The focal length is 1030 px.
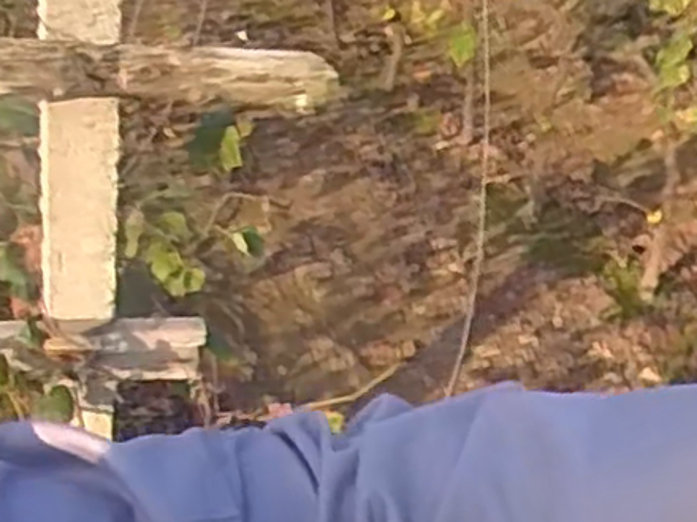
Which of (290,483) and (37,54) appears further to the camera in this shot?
(37,54)

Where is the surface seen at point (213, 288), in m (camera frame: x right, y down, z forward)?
(-0.387, 0.079, 2.925)

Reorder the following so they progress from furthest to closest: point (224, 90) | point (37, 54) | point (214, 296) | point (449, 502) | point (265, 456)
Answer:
point (214, 296)
point (224, 90)
point (37, 54)
point (265, 456)
point (449, 502)

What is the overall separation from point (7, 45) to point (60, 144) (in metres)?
0.169

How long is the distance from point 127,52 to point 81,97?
87mm

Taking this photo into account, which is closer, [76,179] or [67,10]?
[67,10]

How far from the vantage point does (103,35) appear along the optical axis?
46.55 inches

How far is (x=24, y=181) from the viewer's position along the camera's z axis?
4.848 feet

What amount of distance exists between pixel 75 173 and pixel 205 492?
1016 millimetres

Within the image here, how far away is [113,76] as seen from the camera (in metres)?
1.159

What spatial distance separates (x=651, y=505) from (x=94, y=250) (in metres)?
1.137

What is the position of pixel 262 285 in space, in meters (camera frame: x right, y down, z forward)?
(-0.251, 0.071, 2.980)

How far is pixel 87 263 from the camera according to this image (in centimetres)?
135.6

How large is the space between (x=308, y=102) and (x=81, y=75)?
11.59 inches

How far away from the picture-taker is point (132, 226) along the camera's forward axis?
1.322 meters

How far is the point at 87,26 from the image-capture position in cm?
116.5

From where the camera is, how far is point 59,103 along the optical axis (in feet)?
3.971

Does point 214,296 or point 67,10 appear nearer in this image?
point 67,10

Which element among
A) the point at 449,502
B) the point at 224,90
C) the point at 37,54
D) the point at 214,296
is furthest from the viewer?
the point at 214,296

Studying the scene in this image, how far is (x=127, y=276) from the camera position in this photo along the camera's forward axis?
155.7 centimetres

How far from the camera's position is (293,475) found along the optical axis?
0.338 m

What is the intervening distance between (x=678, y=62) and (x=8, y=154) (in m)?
1.826

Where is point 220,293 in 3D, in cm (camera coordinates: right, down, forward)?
(-36.4, 9.3, 292.6)
